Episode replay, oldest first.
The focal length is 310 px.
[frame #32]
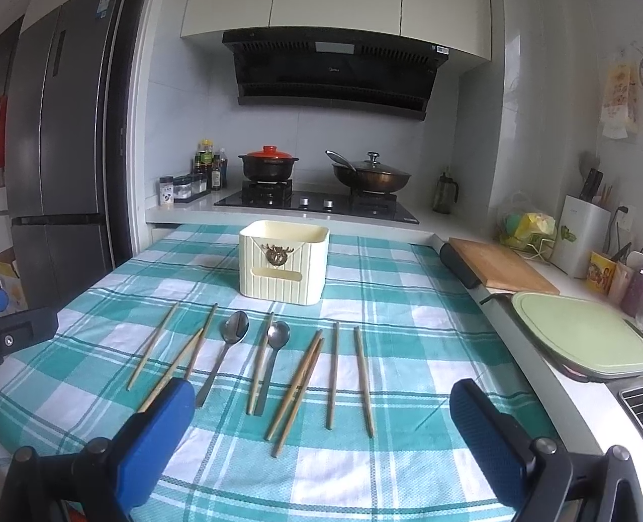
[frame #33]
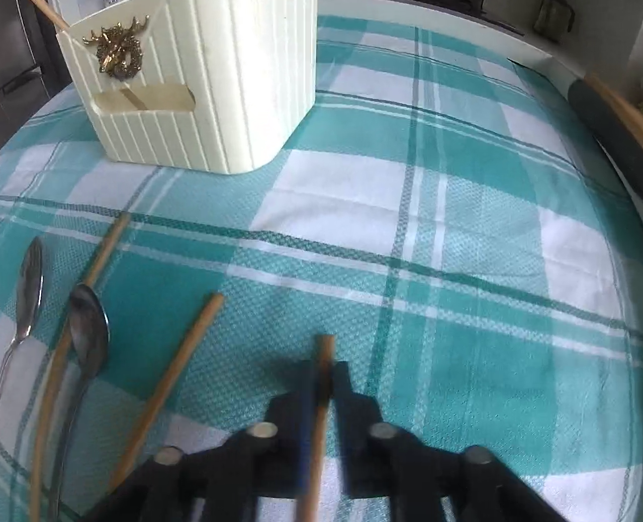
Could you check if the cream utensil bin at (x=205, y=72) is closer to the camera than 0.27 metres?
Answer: Yes.
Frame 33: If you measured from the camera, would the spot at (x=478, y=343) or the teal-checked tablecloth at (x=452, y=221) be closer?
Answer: spot at (x=478, y=343)
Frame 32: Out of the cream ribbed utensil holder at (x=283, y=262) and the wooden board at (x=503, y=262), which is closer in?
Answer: cream ribbed utensil holder
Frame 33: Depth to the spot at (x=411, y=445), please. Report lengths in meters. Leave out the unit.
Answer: 0.067
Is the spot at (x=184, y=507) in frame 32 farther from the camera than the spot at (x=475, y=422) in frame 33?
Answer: Yes.
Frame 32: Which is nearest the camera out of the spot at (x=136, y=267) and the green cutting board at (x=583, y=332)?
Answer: green cutting board at (x=583, y=332)
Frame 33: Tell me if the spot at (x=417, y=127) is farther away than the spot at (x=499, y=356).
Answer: Yes.
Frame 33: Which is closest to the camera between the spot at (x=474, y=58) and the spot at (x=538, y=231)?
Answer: spot at (x=538, y=231)
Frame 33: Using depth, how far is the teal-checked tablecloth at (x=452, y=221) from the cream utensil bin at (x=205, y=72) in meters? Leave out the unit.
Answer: 0.158
